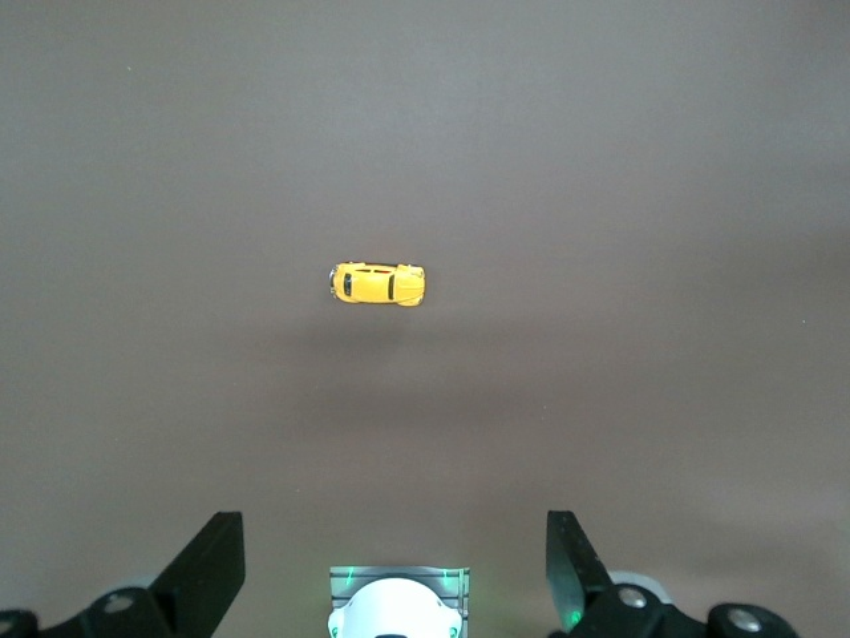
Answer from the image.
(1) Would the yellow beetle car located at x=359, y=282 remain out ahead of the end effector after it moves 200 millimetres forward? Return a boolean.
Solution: True
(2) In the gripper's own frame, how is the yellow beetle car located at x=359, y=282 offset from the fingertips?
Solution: Left: 7 centimetres, up: 7 centimetres and forward: 42 centimetres.
